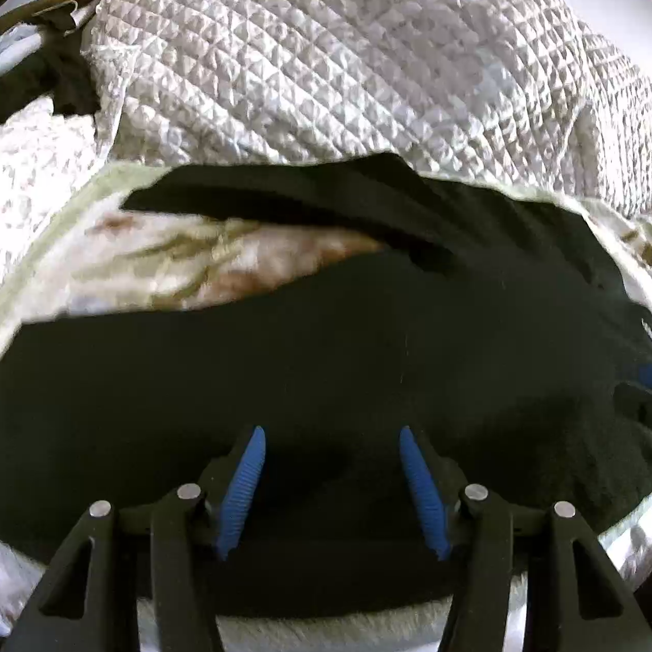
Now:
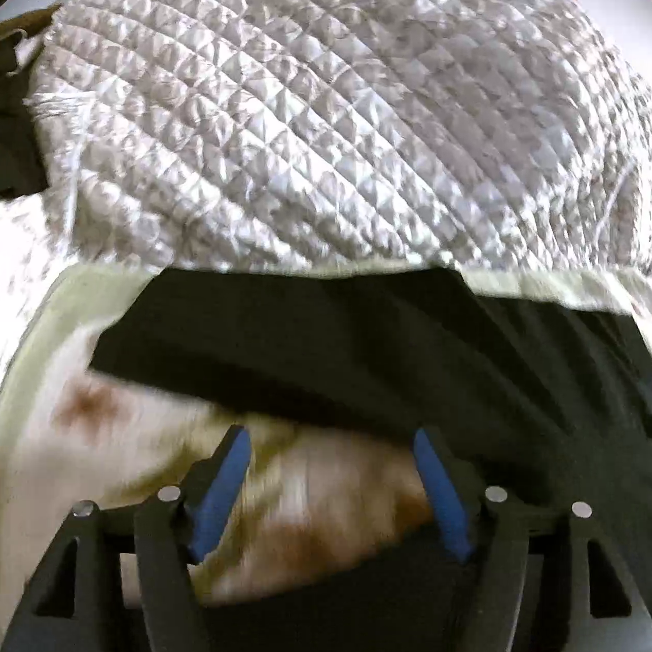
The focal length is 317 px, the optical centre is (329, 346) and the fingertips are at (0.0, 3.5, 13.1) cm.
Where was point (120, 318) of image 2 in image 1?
[147, 186]
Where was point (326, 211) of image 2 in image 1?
[305, 125]
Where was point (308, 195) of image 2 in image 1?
[292, 113]
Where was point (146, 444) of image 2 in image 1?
[153, 234]
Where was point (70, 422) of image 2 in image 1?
[98, 231]
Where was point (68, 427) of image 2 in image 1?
[96, 233]
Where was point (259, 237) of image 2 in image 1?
[255, 144]
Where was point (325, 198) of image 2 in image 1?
[305, 116]
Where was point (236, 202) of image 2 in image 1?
[239, 119]
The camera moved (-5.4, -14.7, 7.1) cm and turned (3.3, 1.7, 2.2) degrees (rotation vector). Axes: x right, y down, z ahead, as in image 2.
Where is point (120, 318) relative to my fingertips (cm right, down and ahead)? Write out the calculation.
In image 1: (147, 186)
Lens distortion: too large to triangulate
Estimated depth ≈ 24.4 cm
Right of the camera ≈ -19.2 cm
Down from the camera ≈ -2.5 cm
Offset = (right, down, depth) − fingertips = (-19.2, -2.5, 24.4) − (0.0, 3.5, 13.1) = (-19.2, -6.0, 11.3) cm
Between the fingers? no
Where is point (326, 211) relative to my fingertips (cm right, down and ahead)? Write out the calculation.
In image 1: (305, 125)
Lens distortion: too large to triangulate
Estimated depth ≈ 31.9 cm
Right of the camera ≈ -0.3 cm
Down from the camera ≈ -14.5 cm
Offset = (right, down, depth) − fingertips = (-0.3, -14.5, 31.9) − (0.0, 3.5, 13.1) = (-0.3, -18.0, 18.8) cm
Between the fingers? no
